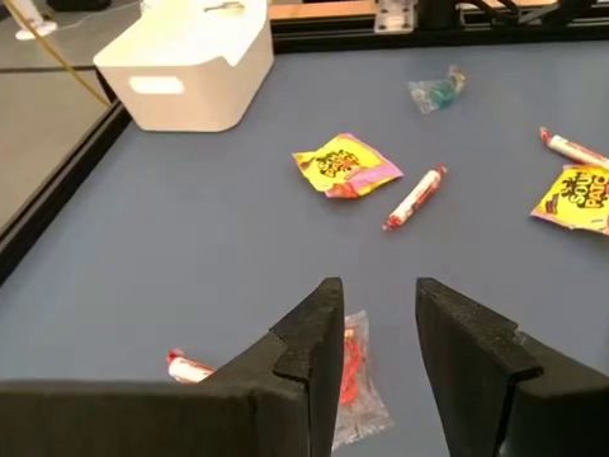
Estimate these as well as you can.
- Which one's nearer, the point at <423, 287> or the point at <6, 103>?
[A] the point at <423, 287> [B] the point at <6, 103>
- A
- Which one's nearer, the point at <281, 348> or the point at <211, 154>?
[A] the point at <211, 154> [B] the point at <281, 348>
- B
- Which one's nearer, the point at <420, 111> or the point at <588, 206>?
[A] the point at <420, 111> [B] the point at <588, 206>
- B
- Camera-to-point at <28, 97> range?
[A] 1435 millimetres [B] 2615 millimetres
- B
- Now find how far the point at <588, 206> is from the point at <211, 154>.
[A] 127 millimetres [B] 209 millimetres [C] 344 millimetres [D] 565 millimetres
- C
